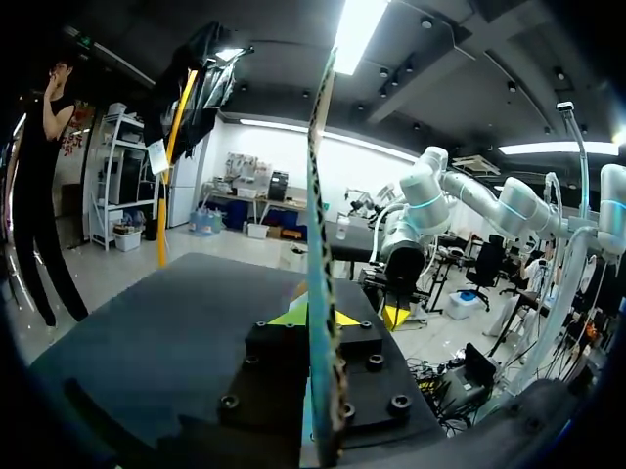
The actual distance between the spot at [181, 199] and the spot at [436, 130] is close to 5.96 m.
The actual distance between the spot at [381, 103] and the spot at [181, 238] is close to 4.33 m.
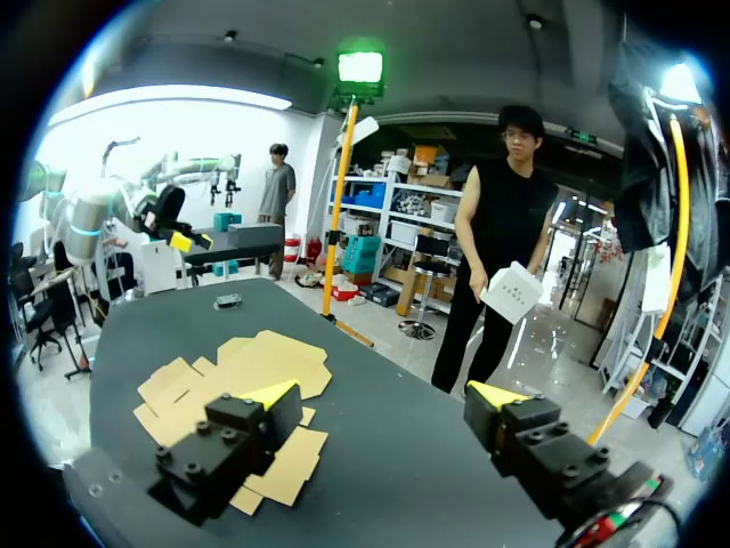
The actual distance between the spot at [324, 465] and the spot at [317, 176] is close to 3.83 m.
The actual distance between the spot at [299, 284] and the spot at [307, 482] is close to 2.87 m.
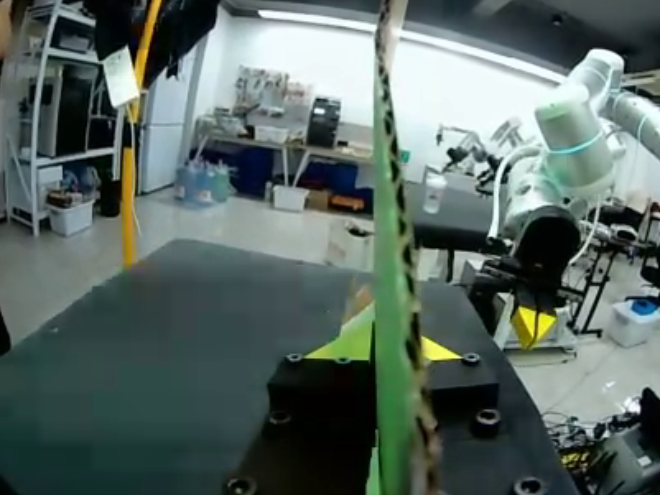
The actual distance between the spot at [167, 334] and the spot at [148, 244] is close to 2.43 m.
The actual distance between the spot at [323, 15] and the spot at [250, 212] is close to 2.80 m.
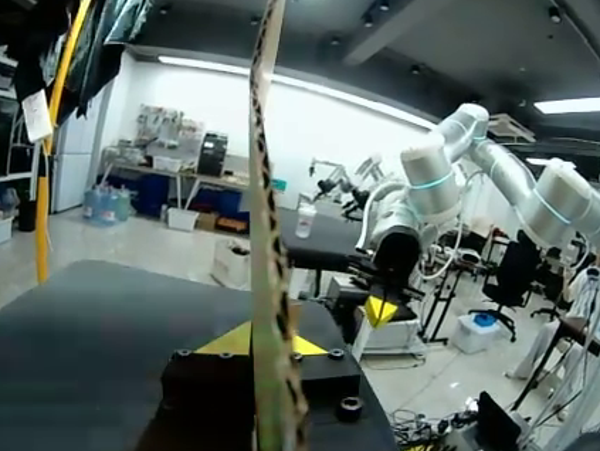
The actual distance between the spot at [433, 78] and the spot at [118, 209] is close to 5.45 m.
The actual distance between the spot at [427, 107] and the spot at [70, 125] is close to 5.60 m.
